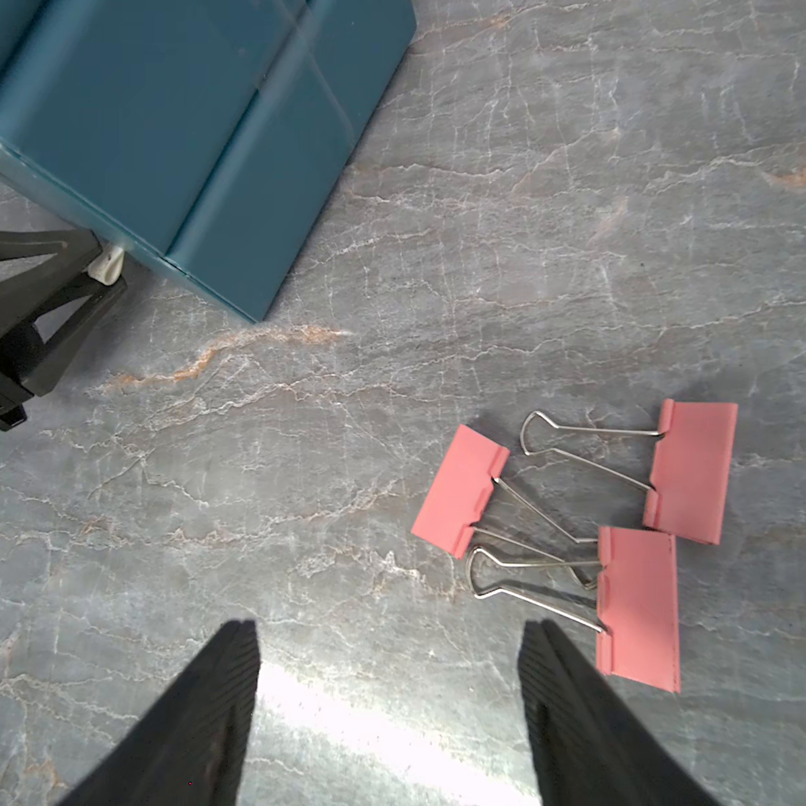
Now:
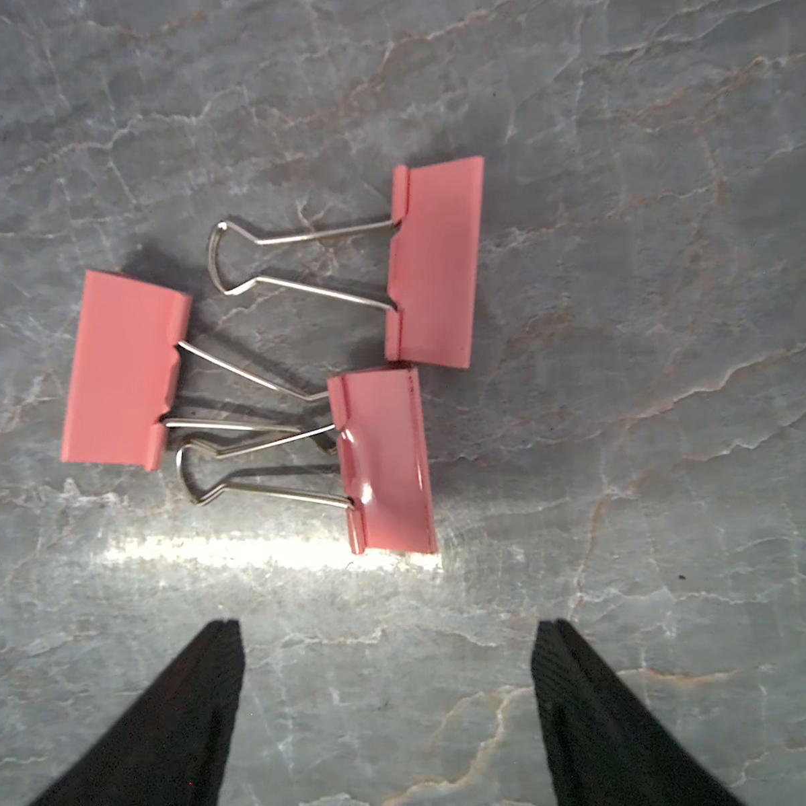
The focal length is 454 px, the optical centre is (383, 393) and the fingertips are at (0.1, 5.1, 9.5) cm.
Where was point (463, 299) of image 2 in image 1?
[715, 495]
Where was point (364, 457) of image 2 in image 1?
[620, 594]
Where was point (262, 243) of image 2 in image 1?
[557, 428]
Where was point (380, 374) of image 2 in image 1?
[644, 533]
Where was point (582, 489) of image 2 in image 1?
out of view
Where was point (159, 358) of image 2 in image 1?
[483, 484]
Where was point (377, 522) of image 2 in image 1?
[625, 652]
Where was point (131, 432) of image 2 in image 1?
[453, 528]
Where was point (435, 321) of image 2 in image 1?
[689, 506]
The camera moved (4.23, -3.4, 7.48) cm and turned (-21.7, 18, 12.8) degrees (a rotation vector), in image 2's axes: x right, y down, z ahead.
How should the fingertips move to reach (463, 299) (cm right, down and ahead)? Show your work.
In image 1: (715, 495)
Lens distortion: small
Corrected for the turn = (715, 495) rotated by (21.7, -18, -12.8) degrees = (529, 267)
Parallax in x = 529 - 463 = 66 px
Pixels from centre = 529 - 383 = 146 px
Depth = (focal length * move right - pixels from centre * move ahead) / parallax = (454 * 4.23 - 146 * 7.48) / 66 = (1920.42 - 1092.08) / 66 = 828.34 / 66 = 12.6 cm
Right of the camera: about 2.2 cm
Down from the camera: about -2.4 cm
From the fingertips = (right, down, depth) - fingertips = (2.2, -2.4, 12.6) - (0.1, 5.1, 9.5) = (2.1, -7.5, 3.1) cm
Is that point where the fingertips would close? no
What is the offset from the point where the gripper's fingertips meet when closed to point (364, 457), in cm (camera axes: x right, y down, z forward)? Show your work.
In image 1: (620, 594)
Lens distortion: small
Corrected for the turn = (620, 594) rotated by (21.7, -18, -12.8) degrees = (464, 368)
Parallax in x = 464 - 364 = 100 px
Pixels from centre = 464 - 383 = 81 px
Depth = (focal length * move right - pixels from centre * move ahead) / parallax = (454 * 4.23 - 81 * 7.48) / 100 = (1920.42 - 605.88) / 100 = 1314.54 / 100 = 13.1 cm
Right of the camera: about -0.6 cm
Down from the camera: about 1.7 cm
From the fingertips = (right, down, depth) - fingertips = (-0.6, 1.7, 13.1) - (0.1, 5.1, 9.5) = (-0.7, -3.4, 3.6) cm
Is that point where the fingertips would close? no
